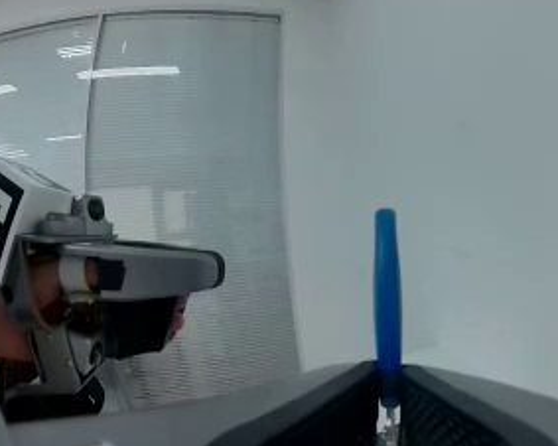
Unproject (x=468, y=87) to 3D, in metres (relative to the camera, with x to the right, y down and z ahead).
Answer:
(0.382, -0.299, 0.510)

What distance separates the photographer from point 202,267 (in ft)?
0.653

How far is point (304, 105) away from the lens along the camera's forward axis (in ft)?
5.395

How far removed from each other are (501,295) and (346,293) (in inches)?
45.62

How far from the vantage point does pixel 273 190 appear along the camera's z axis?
166.7 cm

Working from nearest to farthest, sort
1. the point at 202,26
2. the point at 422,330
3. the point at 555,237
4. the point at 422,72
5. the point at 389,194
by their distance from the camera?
1. the point at 555,237
2. the point at 422,72
3. the point at 422,330
4. the point at 389,194
5. the point at 202,26

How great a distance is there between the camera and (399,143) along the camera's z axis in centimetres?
84.9

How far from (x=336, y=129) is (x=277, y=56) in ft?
1.906

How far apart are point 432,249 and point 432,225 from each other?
0.217 ft

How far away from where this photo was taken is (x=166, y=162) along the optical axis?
1.648 metres

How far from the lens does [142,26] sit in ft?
5.304

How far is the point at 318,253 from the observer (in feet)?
5.453

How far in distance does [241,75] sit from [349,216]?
3.275 feet

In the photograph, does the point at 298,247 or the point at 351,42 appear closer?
the point at 351,42

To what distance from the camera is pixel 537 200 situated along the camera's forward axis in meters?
0.360

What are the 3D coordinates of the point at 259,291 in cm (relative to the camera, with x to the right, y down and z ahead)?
(-11.6, 37.1, 168.2)
